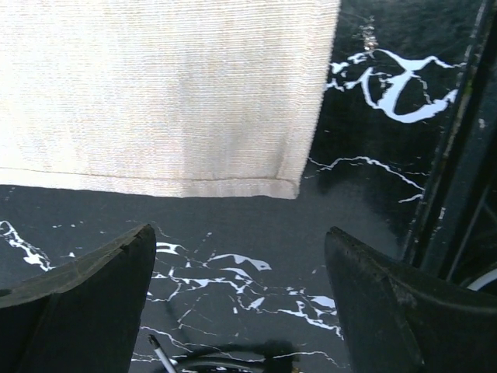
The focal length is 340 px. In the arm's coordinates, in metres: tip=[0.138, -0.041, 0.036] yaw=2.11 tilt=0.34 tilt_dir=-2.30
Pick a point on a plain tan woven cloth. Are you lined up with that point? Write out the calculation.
Plain tan woven cloth: pixel (125, 96)
Where the gripper would land: (244, 199)
Offset right in the picture ≈ -0.054 m
Offset up in the picture ≈ 0.050 m
Picture right, in the arm's axes = (cos(yaw), sin(yaw)) = (cos(2.11), sin(2.11)) = (-0.513, 0.858)
Picture up, in the arm's axes = (-sin(yaw), cos(yaw)) = (-0.858, -0.513)
Move = offset right × picture right + offset up × picture up = -0.054 × (-0.513, 0.858) + 0.050 × (-0.858, -0.513) = (-0.015, -0.072) m
Target = tip + move = (0.138, -0.041) + (-0.015, -0.072) = (0.123, -0.113) m
Distance to move = √((-0.015)² + (-0.072)²) = 0.074 m
Lined up (within 0.02 m)? 0.074 ≥ 0.02, so no
